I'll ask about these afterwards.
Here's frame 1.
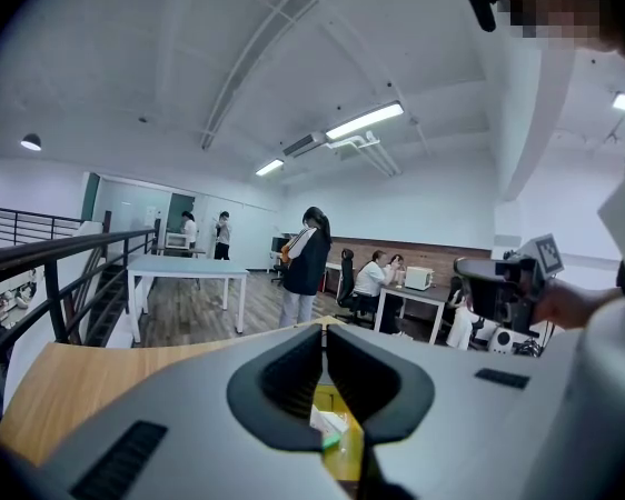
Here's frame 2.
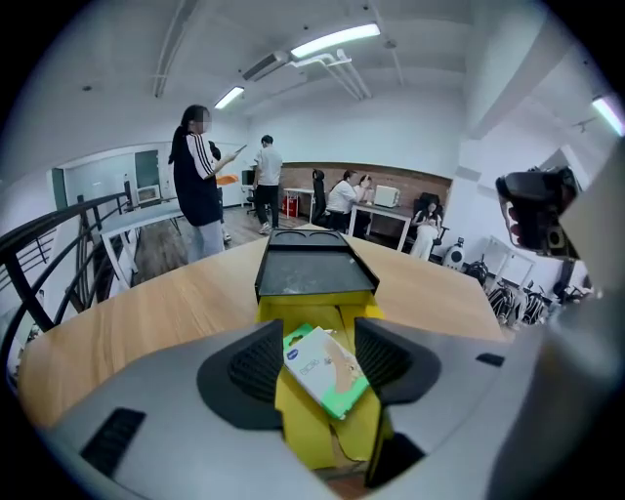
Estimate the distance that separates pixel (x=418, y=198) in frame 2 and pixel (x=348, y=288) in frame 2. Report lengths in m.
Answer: 2.86 metres
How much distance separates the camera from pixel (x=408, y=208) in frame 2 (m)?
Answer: 2.25 metres
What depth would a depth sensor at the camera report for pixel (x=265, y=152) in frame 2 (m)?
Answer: 1.94 metres
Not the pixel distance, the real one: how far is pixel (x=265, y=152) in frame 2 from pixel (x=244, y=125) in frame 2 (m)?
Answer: 3.19 metres
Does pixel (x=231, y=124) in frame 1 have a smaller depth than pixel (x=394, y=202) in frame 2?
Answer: no
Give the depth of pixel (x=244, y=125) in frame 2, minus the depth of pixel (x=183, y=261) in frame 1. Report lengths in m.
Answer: 1.86 metres
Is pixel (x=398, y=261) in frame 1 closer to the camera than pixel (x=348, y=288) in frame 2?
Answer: no
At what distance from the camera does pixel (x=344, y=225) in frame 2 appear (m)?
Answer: 2.03 metres
